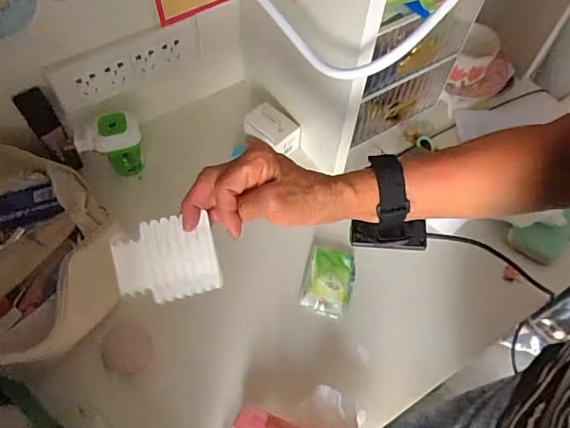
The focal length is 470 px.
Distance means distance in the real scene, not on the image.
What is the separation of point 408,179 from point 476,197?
0.181 ft

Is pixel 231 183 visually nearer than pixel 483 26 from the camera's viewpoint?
Yes

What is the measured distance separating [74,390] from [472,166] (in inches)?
17.57

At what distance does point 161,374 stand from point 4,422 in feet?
0.528

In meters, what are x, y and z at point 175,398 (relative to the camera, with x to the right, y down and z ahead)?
(-0.125, 0.209, 0.532)

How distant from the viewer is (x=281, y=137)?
1.999 feet

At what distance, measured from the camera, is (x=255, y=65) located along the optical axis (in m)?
0.623

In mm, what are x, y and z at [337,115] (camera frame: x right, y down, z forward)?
(60, -112, 533)

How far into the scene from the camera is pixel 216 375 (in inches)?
22.16

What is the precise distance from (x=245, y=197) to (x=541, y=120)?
21.23 inches

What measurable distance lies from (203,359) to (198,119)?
0.333 meters

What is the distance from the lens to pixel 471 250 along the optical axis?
601 mm

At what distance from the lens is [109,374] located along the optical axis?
51.2 cm

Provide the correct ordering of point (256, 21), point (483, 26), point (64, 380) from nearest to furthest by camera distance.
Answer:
1. point (64, 380)
2. point (256, 21)
3. point (483, 26)

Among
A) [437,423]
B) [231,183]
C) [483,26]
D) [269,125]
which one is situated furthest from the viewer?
[437,423]

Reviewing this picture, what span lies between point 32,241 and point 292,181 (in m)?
0.359

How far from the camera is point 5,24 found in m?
0.452

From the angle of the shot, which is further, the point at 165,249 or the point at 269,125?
the point at 269,125

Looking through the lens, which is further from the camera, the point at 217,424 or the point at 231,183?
the point at 217,424

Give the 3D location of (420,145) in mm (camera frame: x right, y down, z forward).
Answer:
(192, -97, 662)

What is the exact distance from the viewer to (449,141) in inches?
26.28

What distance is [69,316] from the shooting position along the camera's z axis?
18.12 inches

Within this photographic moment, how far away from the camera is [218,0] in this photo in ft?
1.889
